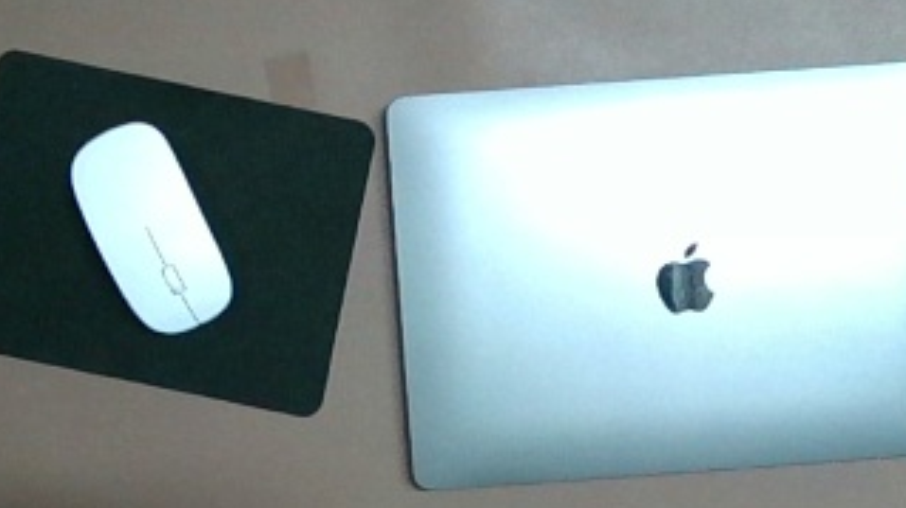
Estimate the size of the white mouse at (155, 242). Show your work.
Actual size: about 10.9 cm
Endpoints: (104, 135), (194, 325)
Apparent size = sqrt((194 - 104)^2 + (325 - 135)^2) = 210 px
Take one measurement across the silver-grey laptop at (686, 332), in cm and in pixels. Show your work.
Actual size: about 20.7 cm
Endpoints: (669, 81), (696, 469)
Apparent size = sqrt((696 - 669)^2 + (469 - 81)^2) = 389 px
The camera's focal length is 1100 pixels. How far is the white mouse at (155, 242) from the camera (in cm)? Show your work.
Distance from the camera = focal length * actual size / apparent size = 1100 * 10.9 / 210 = 57.1 cm
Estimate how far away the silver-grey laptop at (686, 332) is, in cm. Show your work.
Distance from the camera = focal length * actual size / apparent size = 1100 * 20.7 / 389 = 58.5 cm
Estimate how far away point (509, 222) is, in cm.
58.4
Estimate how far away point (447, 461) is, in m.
0.60
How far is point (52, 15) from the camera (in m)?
0.58
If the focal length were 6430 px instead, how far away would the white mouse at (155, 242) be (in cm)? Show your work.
Distance from the camera = focal length * actual size / apparent size = 6430 * 10.9 / 210 = 333.7 cm
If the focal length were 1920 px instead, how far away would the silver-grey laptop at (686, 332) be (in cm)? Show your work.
Distance from the camera = focal length * actual size / apparent size = 1920 * 20.7 / 389 = 102.2 cm
